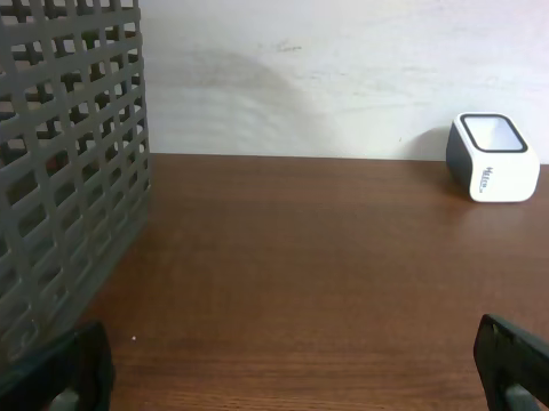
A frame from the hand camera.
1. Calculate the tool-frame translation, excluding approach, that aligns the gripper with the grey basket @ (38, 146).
Go 161 mm to the left and 4 mm up.
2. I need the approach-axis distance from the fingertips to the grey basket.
Estimated 153 mm.
